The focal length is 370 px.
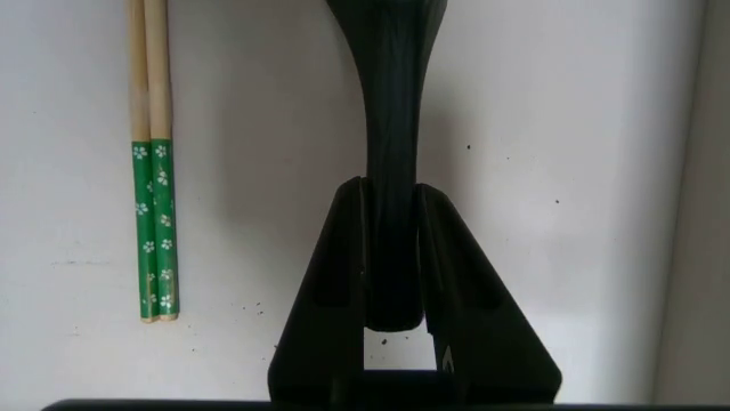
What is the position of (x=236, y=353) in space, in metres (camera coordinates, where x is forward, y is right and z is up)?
(0.158, -0.054, -0.063)

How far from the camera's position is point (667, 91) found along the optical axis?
146mm

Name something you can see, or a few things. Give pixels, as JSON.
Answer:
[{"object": "black utensil", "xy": [391, 114]}]

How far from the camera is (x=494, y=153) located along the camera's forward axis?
0.484 feet

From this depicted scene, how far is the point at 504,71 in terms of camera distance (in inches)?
5.61

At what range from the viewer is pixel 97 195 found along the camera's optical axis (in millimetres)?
145

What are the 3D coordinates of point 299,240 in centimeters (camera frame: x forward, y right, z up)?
(15.1, -2.6, -1.5)

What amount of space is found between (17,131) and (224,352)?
11.6 cm

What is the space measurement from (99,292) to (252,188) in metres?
0.08

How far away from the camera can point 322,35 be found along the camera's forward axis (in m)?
0.14

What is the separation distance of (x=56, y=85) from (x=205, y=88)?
5.5 centimetres

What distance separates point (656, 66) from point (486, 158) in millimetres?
75

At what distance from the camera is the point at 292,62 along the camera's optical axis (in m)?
0.14

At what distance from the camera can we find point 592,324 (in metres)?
0.16

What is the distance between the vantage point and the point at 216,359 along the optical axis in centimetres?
15.8
